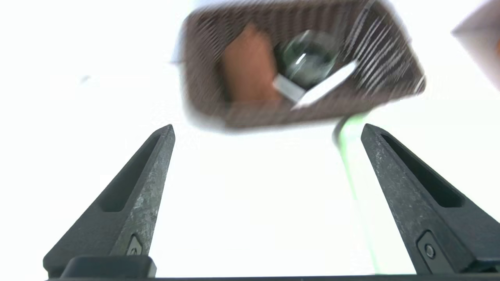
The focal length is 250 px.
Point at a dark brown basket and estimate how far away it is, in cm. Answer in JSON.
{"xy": [360, 22], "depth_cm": 40.5}
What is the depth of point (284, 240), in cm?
31.6
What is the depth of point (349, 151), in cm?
36.3
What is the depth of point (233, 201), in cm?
34.3
